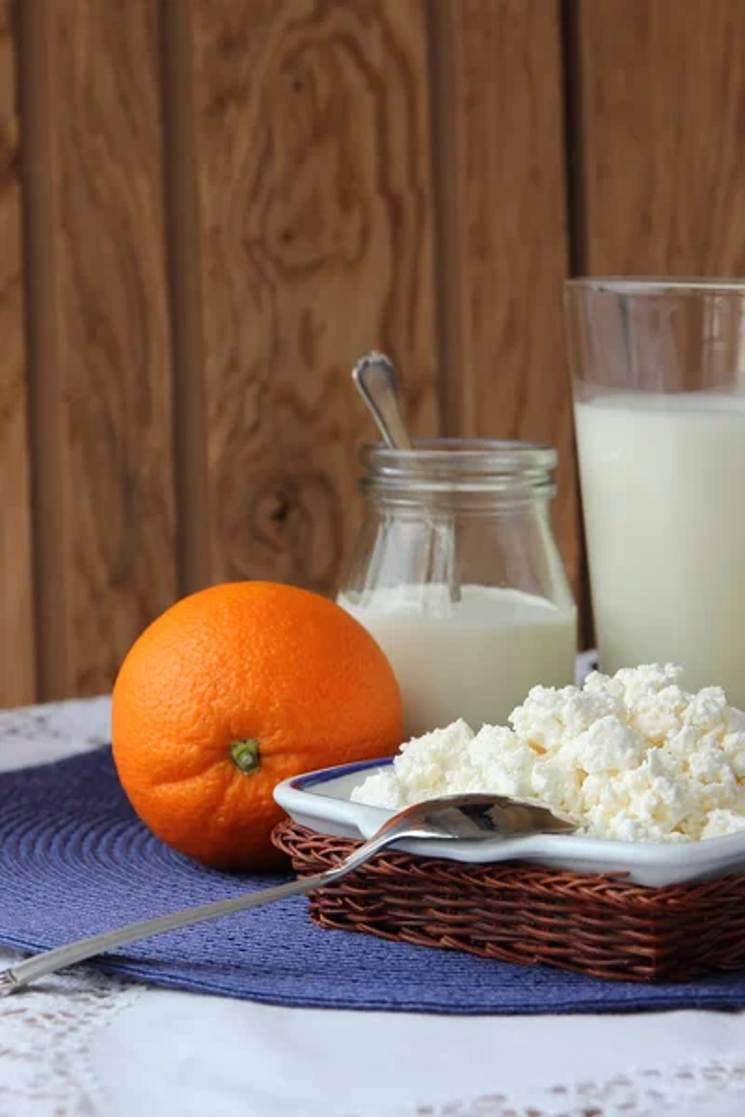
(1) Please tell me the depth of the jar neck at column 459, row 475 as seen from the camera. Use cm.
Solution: 76.5
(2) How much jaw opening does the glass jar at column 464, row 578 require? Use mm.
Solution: 69
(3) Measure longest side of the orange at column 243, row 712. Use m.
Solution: 0.077
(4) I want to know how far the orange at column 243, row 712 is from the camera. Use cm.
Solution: 67.6
